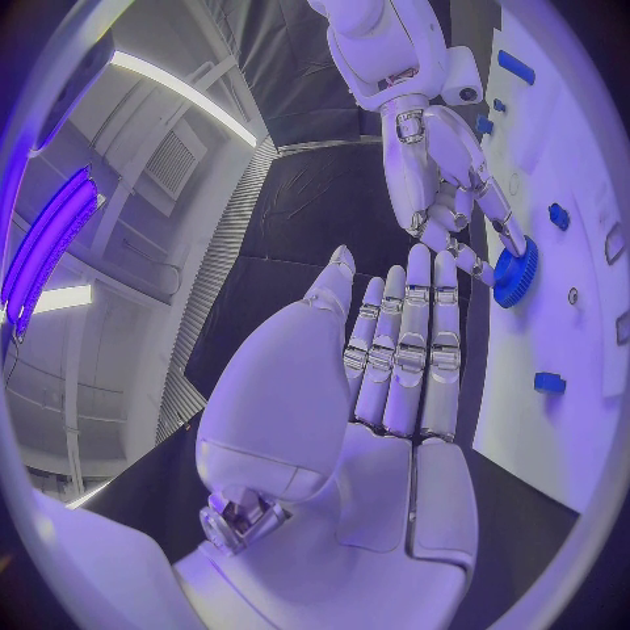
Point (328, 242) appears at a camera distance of 0.838 m.
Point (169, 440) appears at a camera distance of 0.660 m.
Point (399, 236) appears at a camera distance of 0.711 m.
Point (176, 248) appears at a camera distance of 1.368 m.
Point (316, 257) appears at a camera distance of 0.846 m.
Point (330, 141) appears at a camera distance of 1.009 m.
